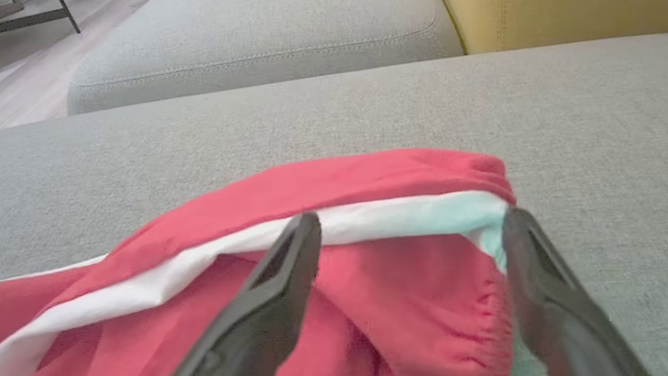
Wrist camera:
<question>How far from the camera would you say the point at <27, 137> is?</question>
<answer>447 mm</answer>
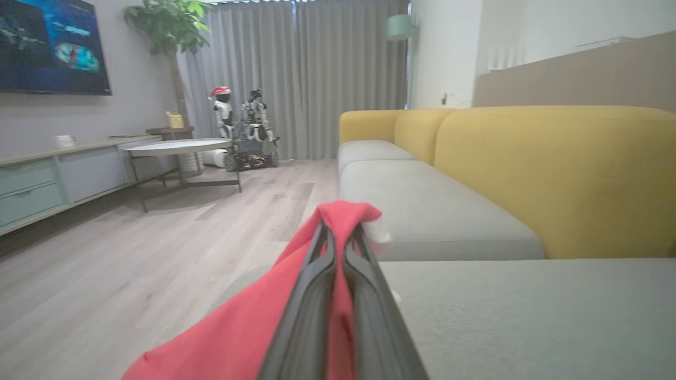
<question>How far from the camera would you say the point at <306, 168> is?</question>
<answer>3274 mm</answer>
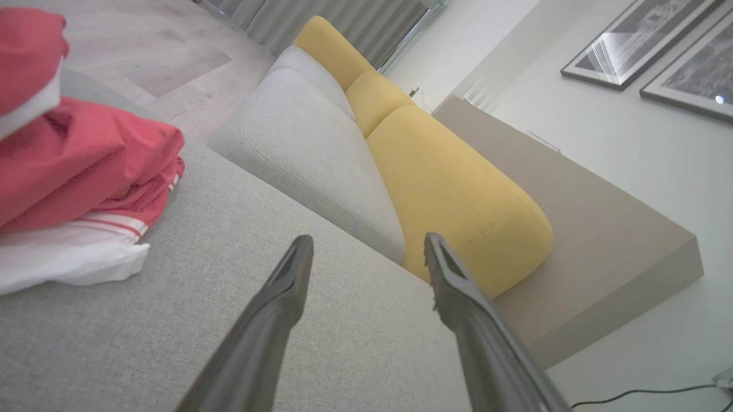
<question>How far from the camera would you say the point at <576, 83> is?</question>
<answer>1486 mm</answer>
